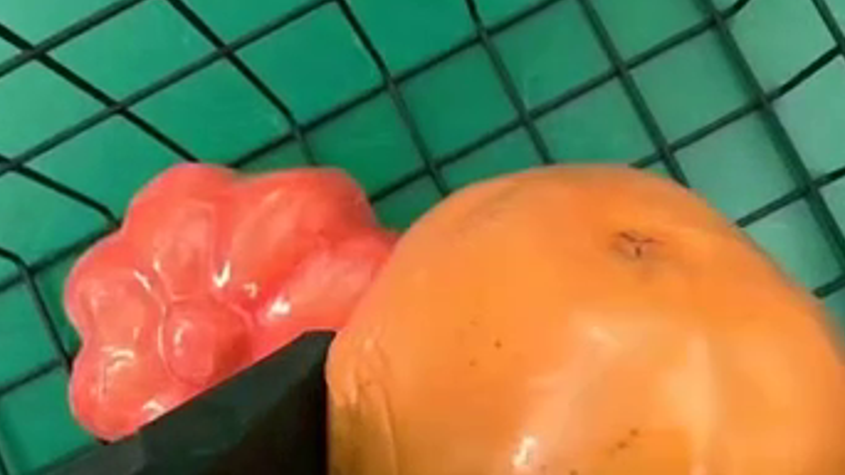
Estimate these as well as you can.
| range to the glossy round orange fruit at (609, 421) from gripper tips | 0.04 m. |
